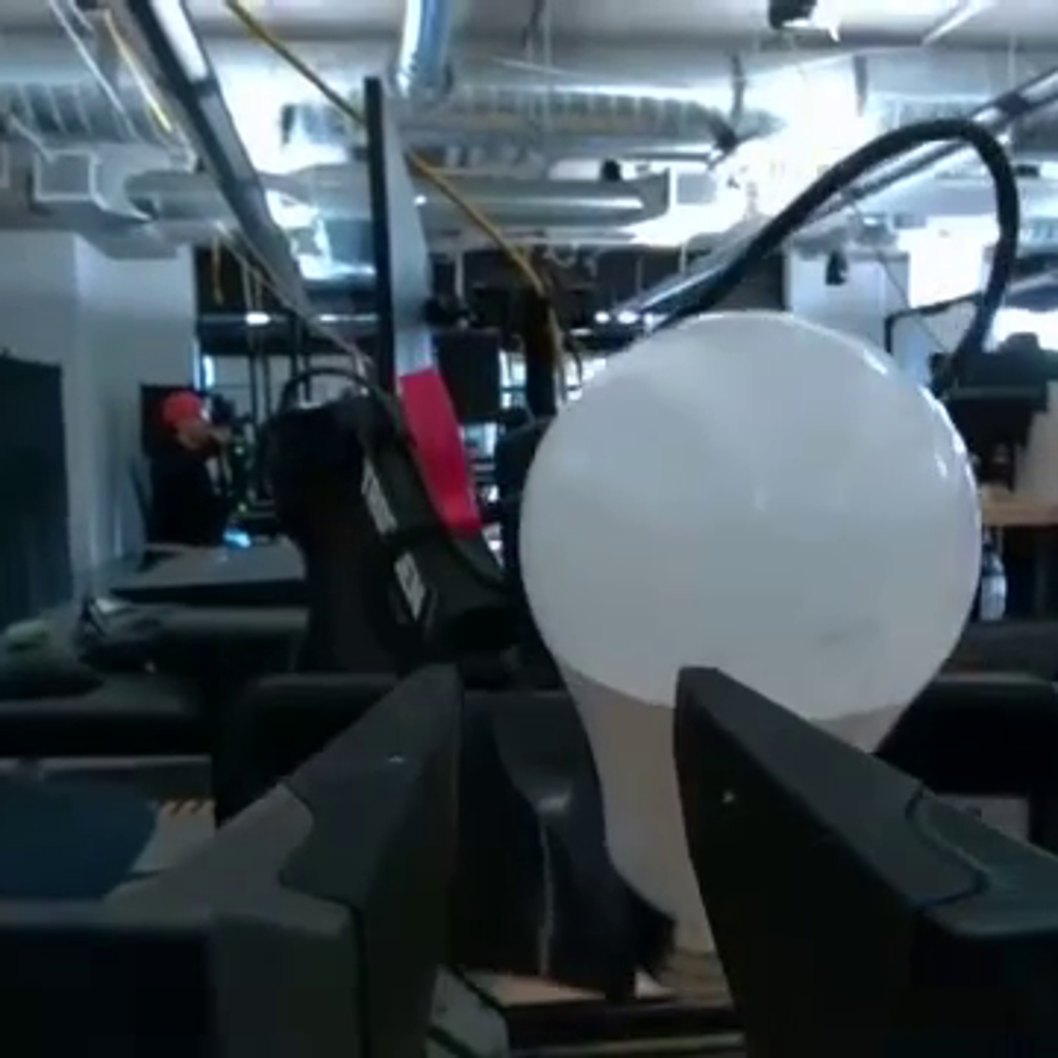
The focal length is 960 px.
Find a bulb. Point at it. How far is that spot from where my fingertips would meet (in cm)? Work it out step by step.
Where the fingertips would meet: pixel (567, 694), depth ≈ 10.9 cm
Bulb: pixel (747, 489), depth ≈ 12.8 cm
Forward = object depth - fingertip depth = 12.8 - 10.9 = 1.9 cm
Right of the fingertips ≈ 2.6 cm
Down from the fingertips ≈ -2.4 cm
Distance = √(forward² + right² + down²) = √(1.9² + 2.6² + (-2.4)²) = 4.0 cm
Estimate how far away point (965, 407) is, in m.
2.23
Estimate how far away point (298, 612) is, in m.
0.95
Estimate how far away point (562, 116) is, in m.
4.34
